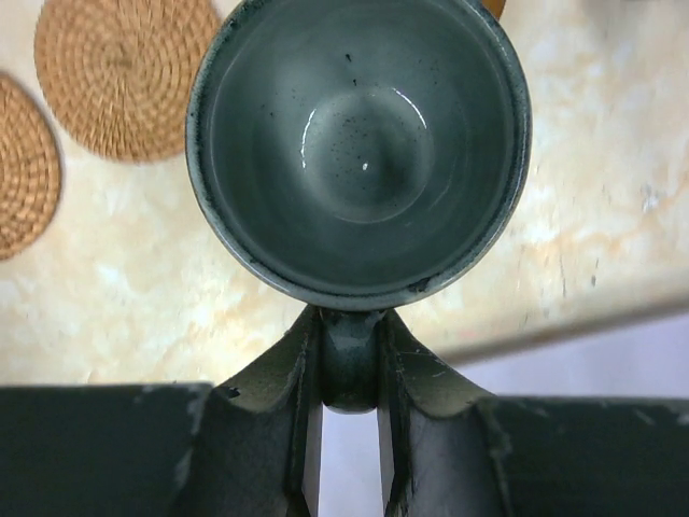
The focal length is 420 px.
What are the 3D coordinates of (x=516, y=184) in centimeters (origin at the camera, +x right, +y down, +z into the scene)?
(4.0, -1.8, 10.0)

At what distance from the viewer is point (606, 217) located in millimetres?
208

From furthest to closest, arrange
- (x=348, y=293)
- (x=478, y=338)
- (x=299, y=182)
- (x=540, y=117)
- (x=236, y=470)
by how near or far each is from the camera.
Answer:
(x=478, y=338), (x=540, y=117), (x=299, y=182), (x=348, y=293), (x=236, y=470)

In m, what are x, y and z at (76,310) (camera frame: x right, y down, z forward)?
(-0.157, 0.030, 0.240)

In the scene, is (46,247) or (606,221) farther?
(46,247)

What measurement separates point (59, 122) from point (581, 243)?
276 millimetres

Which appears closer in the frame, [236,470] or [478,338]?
[236,470]

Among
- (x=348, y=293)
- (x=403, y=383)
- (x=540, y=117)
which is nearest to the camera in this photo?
(x=403, y=383)

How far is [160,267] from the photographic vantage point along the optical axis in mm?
231

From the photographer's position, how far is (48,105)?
0.215 m

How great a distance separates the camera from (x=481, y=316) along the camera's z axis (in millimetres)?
223

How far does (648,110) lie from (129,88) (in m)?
0.253

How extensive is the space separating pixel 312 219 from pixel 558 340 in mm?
162

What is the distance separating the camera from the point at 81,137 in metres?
0.216

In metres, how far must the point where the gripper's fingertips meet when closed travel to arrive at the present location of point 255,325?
0.101

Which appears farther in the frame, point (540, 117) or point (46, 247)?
point (46, 247)

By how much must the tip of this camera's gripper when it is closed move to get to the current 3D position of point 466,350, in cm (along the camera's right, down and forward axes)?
(6.2, 3.0, 7.7)

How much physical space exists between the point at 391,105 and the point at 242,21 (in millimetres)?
47

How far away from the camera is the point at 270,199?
0.119 meters

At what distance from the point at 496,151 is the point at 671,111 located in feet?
0.502

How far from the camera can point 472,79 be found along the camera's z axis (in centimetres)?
10.7

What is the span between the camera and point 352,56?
11.7 centimetres

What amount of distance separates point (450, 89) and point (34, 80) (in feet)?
0.729

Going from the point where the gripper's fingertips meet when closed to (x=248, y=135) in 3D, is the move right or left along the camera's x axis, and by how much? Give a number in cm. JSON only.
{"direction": "left", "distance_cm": 2.9}

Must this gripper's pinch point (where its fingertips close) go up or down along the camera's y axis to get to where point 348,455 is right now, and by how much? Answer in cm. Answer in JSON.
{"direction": "down", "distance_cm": 9.4}

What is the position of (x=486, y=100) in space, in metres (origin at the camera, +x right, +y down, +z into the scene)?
(0.035, -0.040, 0.107)

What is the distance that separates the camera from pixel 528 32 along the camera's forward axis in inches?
7.70
